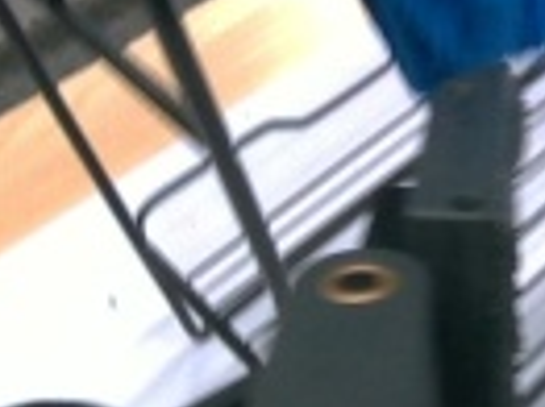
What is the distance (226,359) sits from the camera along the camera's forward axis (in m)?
0.343

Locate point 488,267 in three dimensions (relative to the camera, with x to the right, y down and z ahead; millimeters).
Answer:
(18, 6, 76)

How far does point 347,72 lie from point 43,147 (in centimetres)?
14.2

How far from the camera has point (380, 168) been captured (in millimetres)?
383

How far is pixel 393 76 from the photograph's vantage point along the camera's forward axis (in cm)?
41.5

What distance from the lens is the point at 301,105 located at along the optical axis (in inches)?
16.34

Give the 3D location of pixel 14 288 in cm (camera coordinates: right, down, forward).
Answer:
(-9.3, 3.0, 38.4)

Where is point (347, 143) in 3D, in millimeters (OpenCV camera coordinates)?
(33, -26, 395)

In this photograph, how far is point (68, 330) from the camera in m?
0.366

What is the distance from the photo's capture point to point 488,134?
0.286ft

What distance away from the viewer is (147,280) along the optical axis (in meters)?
0.372

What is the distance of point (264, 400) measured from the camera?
6.2cm

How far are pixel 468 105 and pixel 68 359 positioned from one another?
0.287 metres

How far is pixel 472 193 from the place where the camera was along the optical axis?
7.8cm

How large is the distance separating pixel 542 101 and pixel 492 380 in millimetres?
329
